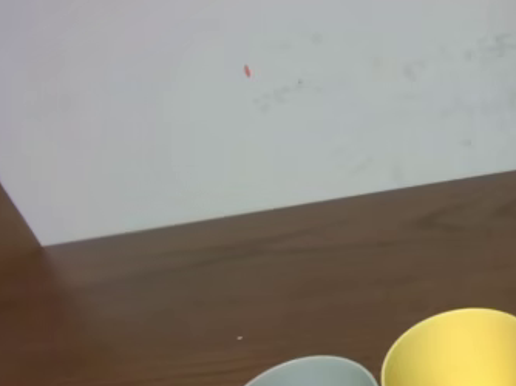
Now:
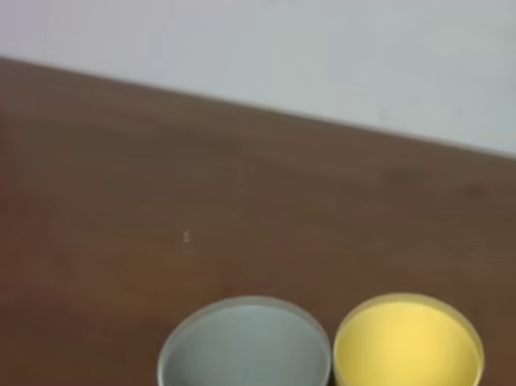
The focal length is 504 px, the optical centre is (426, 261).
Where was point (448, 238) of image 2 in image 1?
[491, 259]
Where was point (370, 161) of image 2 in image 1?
[395, 218]
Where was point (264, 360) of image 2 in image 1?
out of view
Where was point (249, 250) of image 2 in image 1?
[298, 331]
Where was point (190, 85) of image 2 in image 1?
[220, 211]
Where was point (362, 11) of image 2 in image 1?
[345, 87]
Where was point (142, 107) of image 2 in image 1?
[182, 242]
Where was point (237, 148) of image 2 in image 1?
[270, 248]
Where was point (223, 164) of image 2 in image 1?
[260, 265]
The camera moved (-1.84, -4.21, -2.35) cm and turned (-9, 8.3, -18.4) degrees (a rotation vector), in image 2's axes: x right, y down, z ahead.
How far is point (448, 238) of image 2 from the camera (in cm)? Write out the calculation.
Match in image 1: (491, 259)
Lens distortion: small
With the camera's turn undone = (491, 259) rotated by (9, -8.3, 18.4) degrees = (429, 190)
Disparity in y = 190 - 238 = -48 px
Pixels from centre = 190 - 261 = -71 px
Depth = (focal length * move down - pixels from centre * move ahead) / disparity = (504 * (-4.21) - (-71) * (-2.35)) / (-48) = (-2121.84 - 166.85) / (-48) = -2288.69 / (-48) = 47.7 cm
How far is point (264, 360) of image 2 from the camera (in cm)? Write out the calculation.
Match in image 1: out of view, so can't triangulate
Depth ~ 28.6 cm
